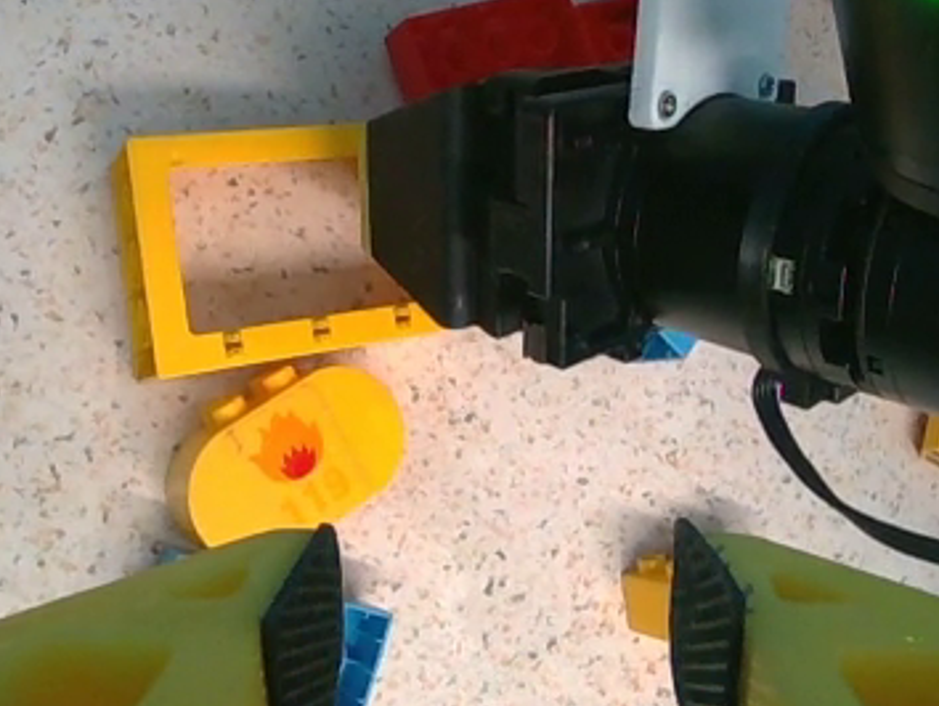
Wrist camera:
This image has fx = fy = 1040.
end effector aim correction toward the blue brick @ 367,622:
Left 4.0 cm, then down 16.7 cm
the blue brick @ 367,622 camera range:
29.3 cm
